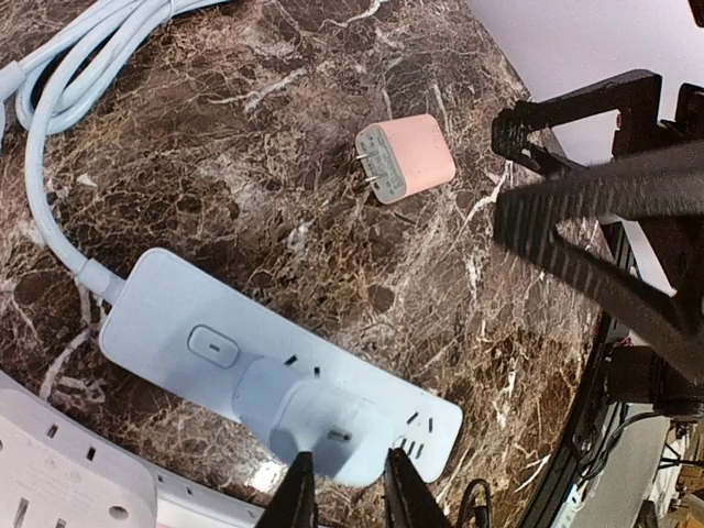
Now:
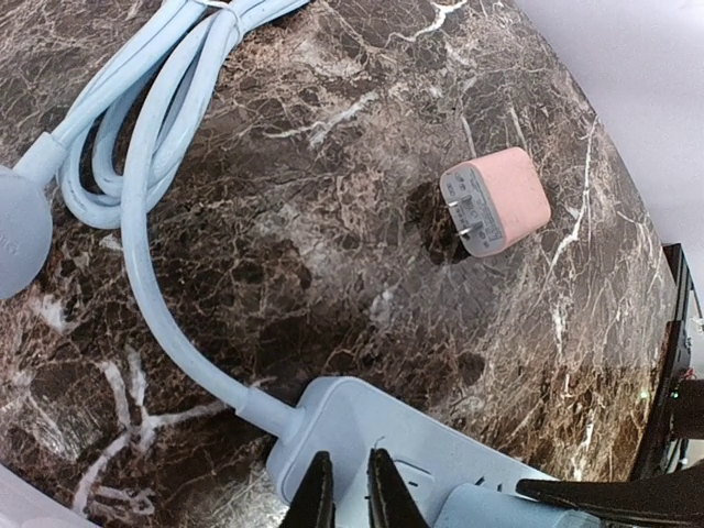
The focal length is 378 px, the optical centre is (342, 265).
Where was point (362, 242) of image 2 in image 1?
[283, 186]
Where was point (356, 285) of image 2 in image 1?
[276, 219]
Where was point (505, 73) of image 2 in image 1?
[433, 54]
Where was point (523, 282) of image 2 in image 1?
[434, 231]
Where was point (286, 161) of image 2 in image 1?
[224, 121]
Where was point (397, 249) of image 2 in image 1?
[313, 193]
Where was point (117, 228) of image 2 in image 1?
[91, 168]
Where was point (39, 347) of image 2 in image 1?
[24, 259]
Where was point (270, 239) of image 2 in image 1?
[208, 180]
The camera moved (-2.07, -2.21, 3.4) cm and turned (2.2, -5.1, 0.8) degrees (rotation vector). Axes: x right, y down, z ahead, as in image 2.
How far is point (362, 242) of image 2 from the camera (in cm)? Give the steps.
In image 1: (283, 186)
Lens distortion: small
With the camera's turn undone = (283, 186) rotated by (-2.2, 5.1, -0.8) degrees = (316, 202)
Parallax in x = 316 - 362 = -46 px
Pixels from centre = 316 - 342 = -26 px
Depth = (focal length * move right - pixels from centre * move ahead) / parallax = (378 * (-2.07) - (-26) * 3.4) / (-46) = (-782.46 - (-88.4)) / (-46) = -694.06 / (-46) = 15.1 cm
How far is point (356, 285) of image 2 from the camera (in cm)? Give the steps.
In image 1: (276, 219)
Lens distortion: small
With the camera's turn undone = (276, 219) rotated by (-2.2, 5.1, -0.8) degrees = (310, 235)
Parallax in y = 235 - 285 = -50 px
Pixels from centre = 235 - 265 = -30 px
Depth = (focal length * move down - pixels from centre * move ahead) / parallax = (378 * (-2.21) - (-30) * 3.4) / (-50) = (-835.38 - (-102)) / (-50) = -733.38 / (-50) = 14.7 cm
